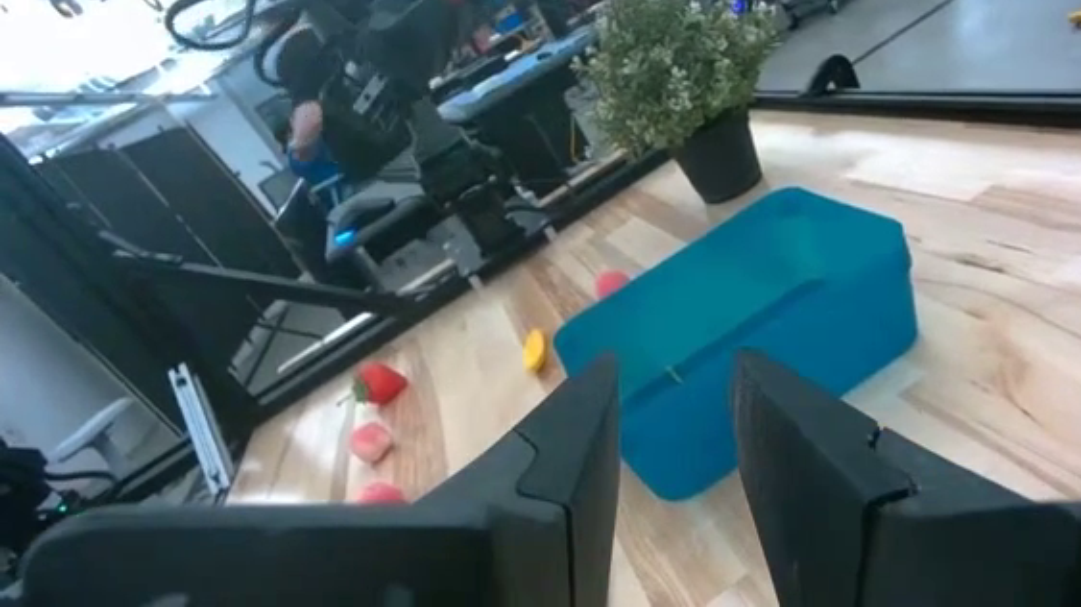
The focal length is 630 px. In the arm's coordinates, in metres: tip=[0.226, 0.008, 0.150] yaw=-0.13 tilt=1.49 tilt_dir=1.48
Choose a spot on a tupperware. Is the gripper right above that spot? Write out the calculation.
Tupperware: at (770, 331)
Where the gripper would land: below the image
Error right in the image: about 0.017 m
Error up in the image: about 0.164 m
Image right, in the arm's axes = (cos(yaw), sin(yaw)) = (cos(-0.13), sin(-0.13)) = (0.992, -0.130)
Image up, in the arm's axes = (-sin(yaw), cos(yaw)) = (0.130, 0.992)
Move = error right * image right + error up * image up = 0.017 * (0.992, -0.130) + 0.164 * (0.130, 0.992) = (0.038, 0.160) m
New position = tip + move = (0.226, 0.008) + (0.038, 0.160) = (0.264, 0.168) m
Length of the move = sqrt(0.038^2 + 0.160^2) = 0.164 m
Lined up (within 0.02 m)? 0.164 >= 0.02, so no
